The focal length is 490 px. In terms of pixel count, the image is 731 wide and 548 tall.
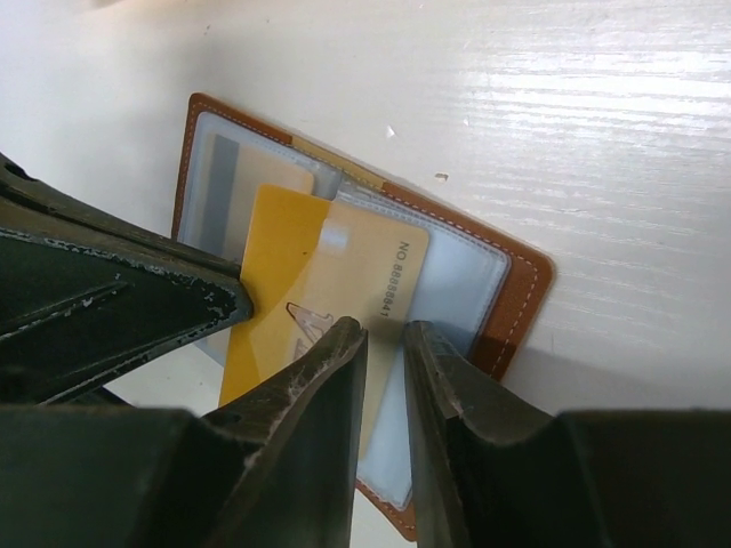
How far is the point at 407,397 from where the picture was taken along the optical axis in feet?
0.49

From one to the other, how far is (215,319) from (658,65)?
0.14 m

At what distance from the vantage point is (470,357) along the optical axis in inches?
5.70

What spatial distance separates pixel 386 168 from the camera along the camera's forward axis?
158 mm

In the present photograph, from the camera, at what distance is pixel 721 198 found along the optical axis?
0.338 ft

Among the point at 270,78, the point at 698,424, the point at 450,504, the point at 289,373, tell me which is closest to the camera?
the point at 698,424

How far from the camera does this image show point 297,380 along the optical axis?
0.313 ft

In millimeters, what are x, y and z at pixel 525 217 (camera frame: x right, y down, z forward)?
(44, -15, 131)

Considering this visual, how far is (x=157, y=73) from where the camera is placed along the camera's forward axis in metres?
0.23

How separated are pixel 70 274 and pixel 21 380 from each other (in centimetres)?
3.7

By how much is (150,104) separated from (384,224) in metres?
0.15

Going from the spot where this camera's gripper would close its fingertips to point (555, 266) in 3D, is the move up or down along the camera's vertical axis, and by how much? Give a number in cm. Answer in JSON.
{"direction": "up", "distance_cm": 2.0}

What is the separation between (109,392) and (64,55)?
0.639 ft

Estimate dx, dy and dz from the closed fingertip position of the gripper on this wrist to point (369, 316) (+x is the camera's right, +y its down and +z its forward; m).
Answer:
(-0.005, -0.004, 0.008)

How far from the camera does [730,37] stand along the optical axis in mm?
99

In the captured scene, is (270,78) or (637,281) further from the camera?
(270,78)

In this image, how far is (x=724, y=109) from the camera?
0.10 metres

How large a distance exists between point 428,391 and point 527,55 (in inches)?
3.56

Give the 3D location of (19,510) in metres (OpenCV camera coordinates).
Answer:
(-0.021, 0.014, 0.031)

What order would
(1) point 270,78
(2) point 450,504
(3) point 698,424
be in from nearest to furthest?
(3) point 698,424 → (2) point 450,504 → (1) point 270,78

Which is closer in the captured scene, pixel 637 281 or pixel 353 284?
pixel 637 281

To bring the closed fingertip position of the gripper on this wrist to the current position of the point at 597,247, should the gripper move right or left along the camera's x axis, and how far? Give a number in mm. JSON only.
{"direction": "right", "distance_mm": 52}

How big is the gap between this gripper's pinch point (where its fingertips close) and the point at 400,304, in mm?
10

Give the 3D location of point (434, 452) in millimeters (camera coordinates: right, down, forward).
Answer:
(12, 32, 87)

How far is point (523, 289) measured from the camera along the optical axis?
133mm

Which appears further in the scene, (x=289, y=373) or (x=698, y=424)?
(x=289, y=373)

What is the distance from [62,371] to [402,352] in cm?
10.4
